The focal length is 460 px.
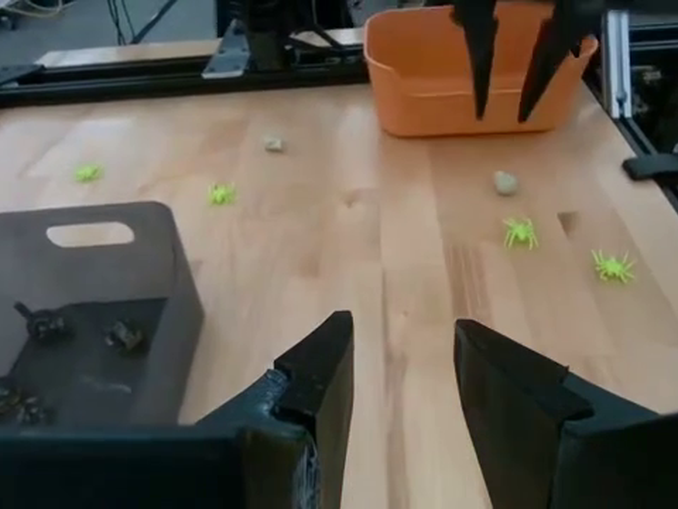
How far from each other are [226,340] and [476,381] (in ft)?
0.810

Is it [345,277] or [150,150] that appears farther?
[150,150]

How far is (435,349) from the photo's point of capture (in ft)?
0.935

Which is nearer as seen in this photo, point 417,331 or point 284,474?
point 284,474

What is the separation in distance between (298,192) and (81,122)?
1.045 feet

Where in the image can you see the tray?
(462,71)

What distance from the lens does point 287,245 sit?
36.7cm

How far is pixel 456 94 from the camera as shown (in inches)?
16.21

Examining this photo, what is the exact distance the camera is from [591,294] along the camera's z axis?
0.987 ft

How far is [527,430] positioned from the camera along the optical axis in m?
0.066

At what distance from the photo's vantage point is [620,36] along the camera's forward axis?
0.449 metres

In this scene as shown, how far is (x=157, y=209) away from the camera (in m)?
0.283

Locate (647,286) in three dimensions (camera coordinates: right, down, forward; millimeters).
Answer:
(210, 22, 301)

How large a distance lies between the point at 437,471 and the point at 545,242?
0.192 m

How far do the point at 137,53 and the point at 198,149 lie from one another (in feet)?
0.964

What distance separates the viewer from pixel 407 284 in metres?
0.324

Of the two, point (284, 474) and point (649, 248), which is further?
point (649, 248)

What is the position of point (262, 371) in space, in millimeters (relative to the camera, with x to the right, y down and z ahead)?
(-48, 73, 288)
